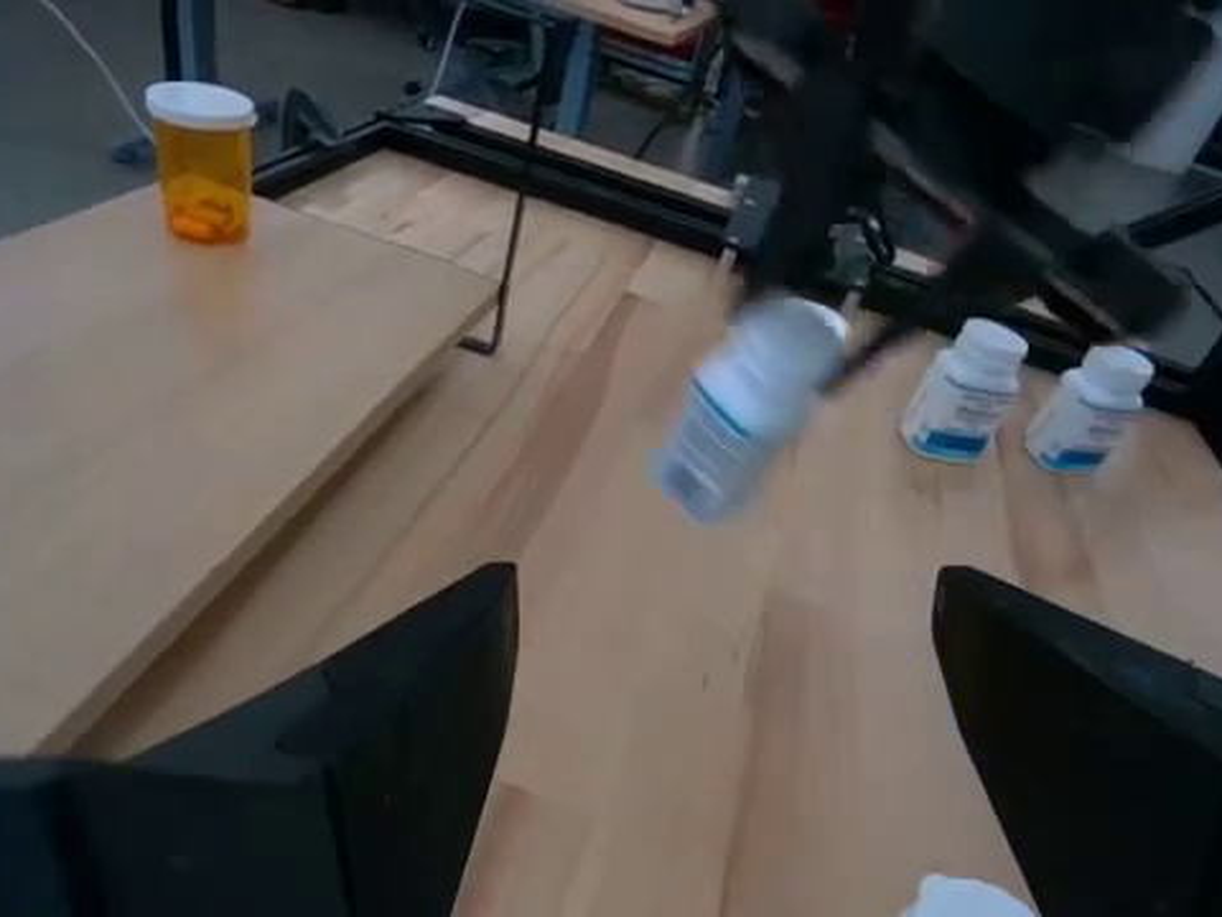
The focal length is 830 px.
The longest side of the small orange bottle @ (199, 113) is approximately 74 millimetres.
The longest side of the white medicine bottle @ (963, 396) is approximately 89 millimetres.
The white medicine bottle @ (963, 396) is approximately 52 millimetres in width.
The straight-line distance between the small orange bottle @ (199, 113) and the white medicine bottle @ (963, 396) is 429 millimetres.
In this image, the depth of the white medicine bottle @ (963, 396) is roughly 496 millimetres.
